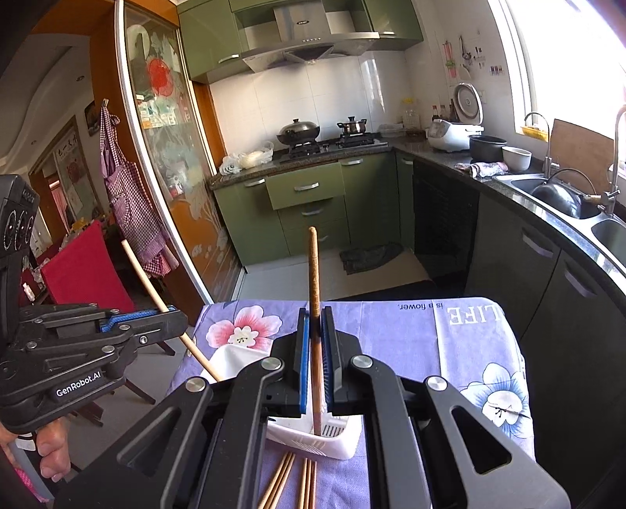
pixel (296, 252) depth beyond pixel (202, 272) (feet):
2
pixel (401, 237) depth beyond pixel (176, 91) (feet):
2
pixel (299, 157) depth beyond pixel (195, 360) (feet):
4
